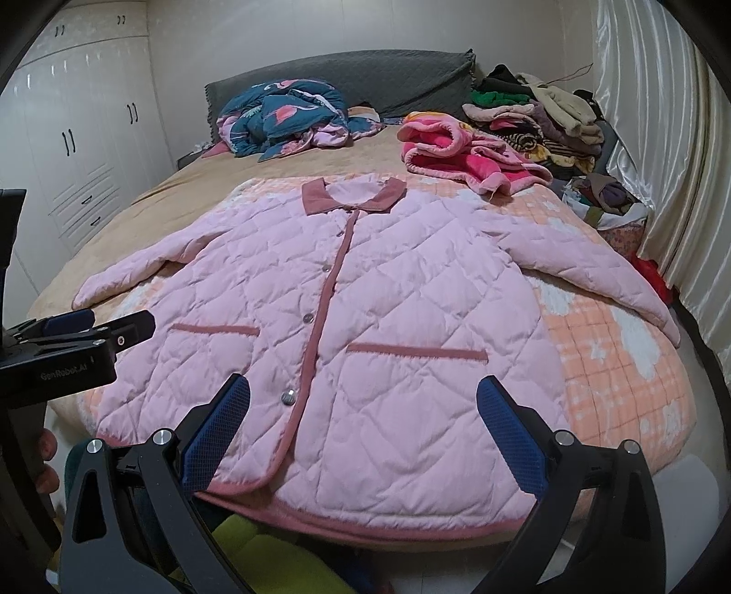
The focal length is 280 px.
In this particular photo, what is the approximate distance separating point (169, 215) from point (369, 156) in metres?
0.765

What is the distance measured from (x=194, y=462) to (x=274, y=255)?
0.394m

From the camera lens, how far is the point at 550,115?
1.122 m

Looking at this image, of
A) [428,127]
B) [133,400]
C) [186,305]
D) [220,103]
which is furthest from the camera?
[220,103]

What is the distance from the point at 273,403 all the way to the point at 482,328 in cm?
22.7

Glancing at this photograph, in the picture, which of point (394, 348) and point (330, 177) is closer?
point (394, 348)

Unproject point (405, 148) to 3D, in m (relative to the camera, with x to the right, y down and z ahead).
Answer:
(0.134, -0.496, 0.811)

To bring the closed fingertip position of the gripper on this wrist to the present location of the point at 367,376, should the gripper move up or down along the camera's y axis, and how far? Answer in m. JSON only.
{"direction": "down", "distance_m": 0.034}

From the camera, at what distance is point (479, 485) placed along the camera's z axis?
0.174 m

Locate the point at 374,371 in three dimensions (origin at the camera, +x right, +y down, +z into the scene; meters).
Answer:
(0.010, 0.066, 0.257)

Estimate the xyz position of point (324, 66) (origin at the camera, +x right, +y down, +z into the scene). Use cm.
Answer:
(-30.6, -176.0, 154.9)

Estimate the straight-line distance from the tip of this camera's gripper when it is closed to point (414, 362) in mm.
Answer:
140

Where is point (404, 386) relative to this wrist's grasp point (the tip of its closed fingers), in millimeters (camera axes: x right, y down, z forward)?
(35, 41, 114)

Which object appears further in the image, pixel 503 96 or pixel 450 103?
pixel 450 103

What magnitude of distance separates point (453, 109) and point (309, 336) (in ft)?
6.925

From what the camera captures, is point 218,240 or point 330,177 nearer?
point 218,240

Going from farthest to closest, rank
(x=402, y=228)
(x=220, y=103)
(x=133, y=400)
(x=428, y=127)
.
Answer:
(x=220, y=103) > (x=428, y=127) > (x=402, y=228) > (x=133, y=400)

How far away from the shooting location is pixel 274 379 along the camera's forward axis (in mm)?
260

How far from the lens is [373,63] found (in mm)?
1520

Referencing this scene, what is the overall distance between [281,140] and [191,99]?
5.863ft

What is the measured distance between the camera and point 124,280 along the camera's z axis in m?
0.431

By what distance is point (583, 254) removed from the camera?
0.367m

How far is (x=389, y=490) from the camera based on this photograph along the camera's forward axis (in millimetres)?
182

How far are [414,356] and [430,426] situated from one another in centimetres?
7.3

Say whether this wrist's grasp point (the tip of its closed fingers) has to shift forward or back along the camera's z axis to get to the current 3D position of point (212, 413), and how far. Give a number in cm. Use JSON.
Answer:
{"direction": "back", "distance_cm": 4.5}

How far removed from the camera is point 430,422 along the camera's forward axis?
0.215m

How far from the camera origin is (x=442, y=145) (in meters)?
0.749
